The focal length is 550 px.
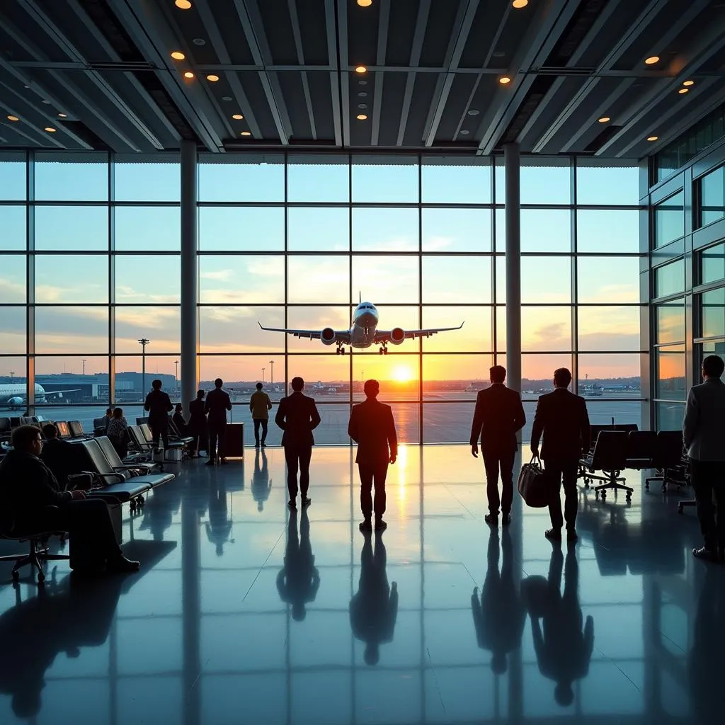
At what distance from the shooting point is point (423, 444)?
44.9 ft

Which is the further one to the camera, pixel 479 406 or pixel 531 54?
pixel 531 54

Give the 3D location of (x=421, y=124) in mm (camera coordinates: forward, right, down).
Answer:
(13188, 1417, -5693)

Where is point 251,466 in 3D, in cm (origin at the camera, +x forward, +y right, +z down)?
(1041, -210, 196)

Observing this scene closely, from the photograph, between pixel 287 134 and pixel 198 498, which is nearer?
pixel 198 498

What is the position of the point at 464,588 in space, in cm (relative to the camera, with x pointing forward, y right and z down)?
(387, 71, 159)

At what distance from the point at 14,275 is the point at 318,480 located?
10407mm

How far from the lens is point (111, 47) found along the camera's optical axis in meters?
9.50

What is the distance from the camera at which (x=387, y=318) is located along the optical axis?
14.9 meters

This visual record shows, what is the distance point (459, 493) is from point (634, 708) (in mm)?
5069

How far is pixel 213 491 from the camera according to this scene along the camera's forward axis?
788 centimetres

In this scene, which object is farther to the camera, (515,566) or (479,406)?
(479,406)

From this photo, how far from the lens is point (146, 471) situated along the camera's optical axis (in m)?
6.95

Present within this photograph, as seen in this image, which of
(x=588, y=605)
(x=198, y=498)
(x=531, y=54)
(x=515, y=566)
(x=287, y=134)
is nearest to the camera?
(x=588, y=605)

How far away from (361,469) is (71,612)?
2.75m

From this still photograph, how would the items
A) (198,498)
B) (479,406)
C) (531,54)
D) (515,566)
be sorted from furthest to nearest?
(531,54), (198,498), (479,406), (515,566)

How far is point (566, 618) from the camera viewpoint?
11.0ft

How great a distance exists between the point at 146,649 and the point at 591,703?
2.24 m

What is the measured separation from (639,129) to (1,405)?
56.1ft

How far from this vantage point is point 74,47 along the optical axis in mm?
9477

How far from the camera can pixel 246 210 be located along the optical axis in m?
14.2

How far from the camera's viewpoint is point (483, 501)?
6875 mm

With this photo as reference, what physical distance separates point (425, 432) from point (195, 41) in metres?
13.0
